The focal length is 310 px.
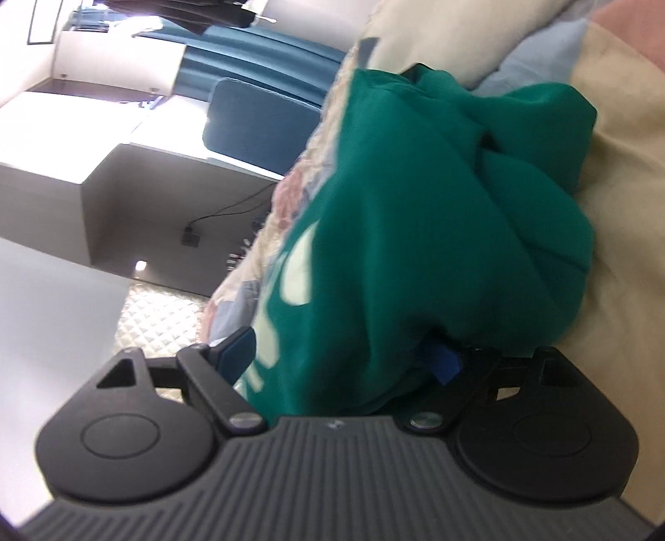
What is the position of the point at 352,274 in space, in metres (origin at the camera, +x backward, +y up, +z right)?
(-0.095, -0.003, 0.004)

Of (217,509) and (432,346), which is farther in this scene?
(432,346)

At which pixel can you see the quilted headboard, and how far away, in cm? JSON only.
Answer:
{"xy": [162, 316], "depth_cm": 106.6}

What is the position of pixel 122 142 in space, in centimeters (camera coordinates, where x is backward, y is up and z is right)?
(-96.2, 49.0, -88.1)

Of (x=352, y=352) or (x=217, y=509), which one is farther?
(x=352, y=352)

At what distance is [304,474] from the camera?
4.2 cm

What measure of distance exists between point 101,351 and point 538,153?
1.28 metres

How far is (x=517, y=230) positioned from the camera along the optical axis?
0.08 m

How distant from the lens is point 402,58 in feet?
0.73

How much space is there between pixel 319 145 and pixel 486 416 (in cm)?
52.1

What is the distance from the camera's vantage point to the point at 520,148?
9.0 cm

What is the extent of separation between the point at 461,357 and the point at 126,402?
0.09 metres

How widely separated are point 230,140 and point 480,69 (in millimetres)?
1110

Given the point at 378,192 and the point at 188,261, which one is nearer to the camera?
the point at 378,192

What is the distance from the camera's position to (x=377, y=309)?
0.299 feet

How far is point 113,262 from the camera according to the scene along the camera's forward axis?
107.3 cm

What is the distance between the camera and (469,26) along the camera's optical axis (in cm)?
15.1

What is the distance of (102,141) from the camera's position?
917 mm
